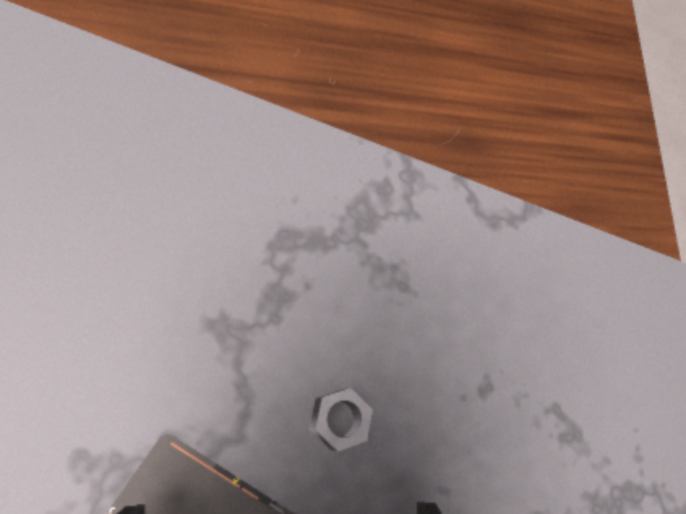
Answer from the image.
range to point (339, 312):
0.188 meters
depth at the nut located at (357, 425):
0.175 meters
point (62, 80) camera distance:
0.183 meters
